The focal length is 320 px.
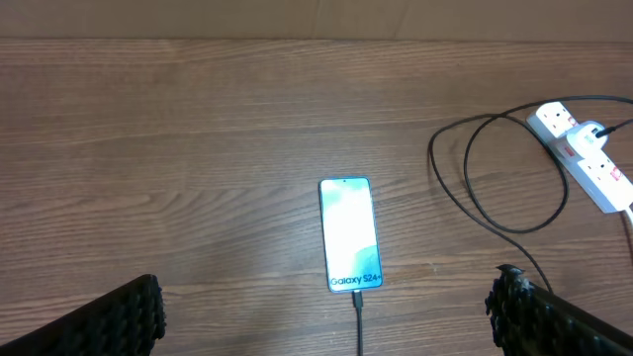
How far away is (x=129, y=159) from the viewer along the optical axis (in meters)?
0.45

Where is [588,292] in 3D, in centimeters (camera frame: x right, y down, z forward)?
(41.9, 17.5, 49.1)

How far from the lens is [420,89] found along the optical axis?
54.9 cm

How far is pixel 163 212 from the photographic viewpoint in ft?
1.42

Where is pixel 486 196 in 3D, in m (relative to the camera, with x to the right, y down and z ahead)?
(0.269, 0.028, 0.511)

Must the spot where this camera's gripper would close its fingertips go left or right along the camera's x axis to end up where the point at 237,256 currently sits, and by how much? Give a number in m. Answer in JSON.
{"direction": "left", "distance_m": 0.106}

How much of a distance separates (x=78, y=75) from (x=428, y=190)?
1.815 feet

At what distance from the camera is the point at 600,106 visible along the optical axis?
597 mm

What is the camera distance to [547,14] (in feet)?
1.82

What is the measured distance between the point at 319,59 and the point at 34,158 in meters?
0.44

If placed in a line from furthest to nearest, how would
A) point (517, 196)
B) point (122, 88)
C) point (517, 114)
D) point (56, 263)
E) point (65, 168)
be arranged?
point (517, 114) → point (517, 196) → point (122, 88) → point (65, 168) → point (56, 263)

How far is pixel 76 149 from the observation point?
0.44 meters

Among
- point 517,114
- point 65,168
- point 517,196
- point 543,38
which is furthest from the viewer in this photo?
point 543,38

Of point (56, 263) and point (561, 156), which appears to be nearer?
point (56, 263)

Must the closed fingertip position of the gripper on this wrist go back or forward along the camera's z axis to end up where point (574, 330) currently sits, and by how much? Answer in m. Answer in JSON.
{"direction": "back", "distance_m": 0.028}

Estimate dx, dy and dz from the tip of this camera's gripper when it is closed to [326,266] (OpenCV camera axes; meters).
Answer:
(0.014, 0.087, 0.346)

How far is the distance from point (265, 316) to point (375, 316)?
14.8cm

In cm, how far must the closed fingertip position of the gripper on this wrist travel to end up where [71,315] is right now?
5.8

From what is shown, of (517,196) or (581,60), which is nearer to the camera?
(517,196)

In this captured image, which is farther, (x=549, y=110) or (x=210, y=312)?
(x=549, y=110)

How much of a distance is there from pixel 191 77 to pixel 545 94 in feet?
2.04

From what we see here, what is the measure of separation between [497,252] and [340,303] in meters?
0.25

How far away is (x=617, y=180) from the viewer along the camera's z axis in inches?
20.58

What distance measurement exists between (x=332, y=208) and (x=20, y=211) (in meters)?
0.41

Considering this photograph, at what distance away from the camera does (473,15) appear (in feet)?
1.77

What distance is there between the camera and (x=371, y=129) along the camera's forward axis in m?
0.52

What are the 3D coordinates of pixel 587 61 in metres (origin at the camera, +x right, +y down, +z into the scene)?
(0.531, -0.229, 0.624)
